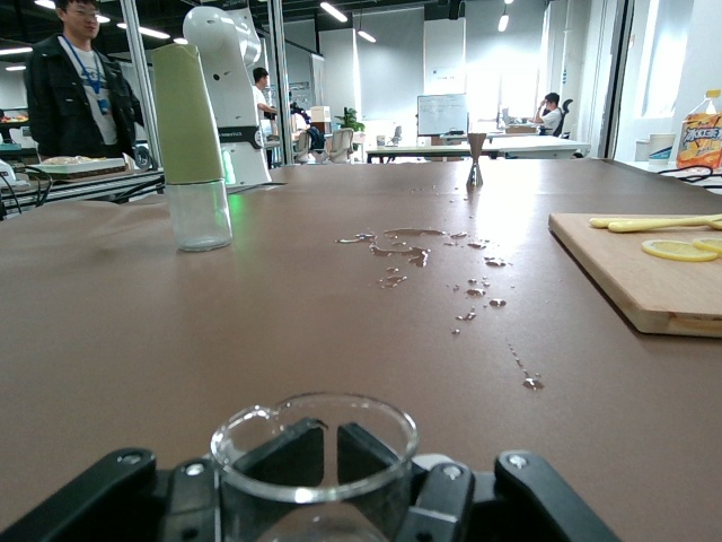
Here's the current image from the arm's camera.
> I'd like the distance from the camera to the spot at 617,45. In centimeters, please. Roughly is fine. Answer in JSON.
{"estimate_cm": 132}
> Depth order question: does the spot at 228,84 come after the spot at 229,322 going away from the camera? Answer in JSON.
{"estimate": true}
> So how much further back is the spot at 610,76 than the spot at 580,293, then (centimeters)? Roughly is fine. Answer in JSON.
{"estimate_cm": 100}
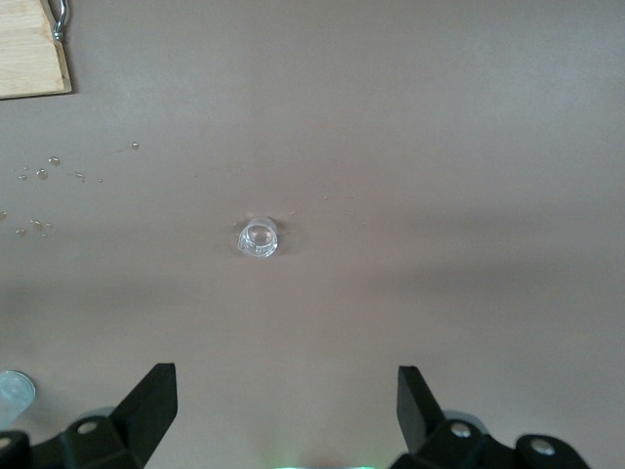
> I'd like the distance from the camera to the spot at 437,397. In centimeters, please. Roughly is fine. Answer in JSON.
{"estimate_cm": 62}
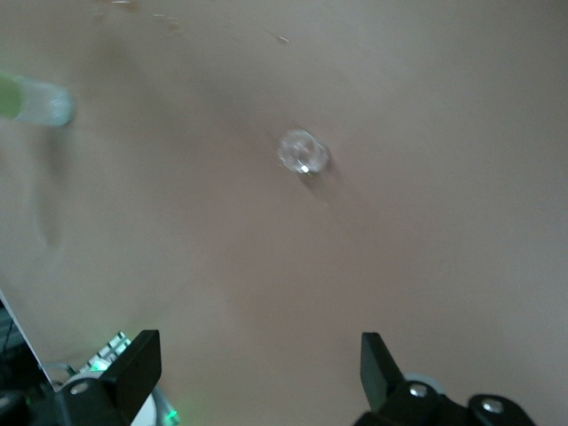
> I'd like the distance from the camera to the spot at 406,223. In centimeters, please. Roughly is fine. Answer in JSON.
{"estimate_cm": 43}
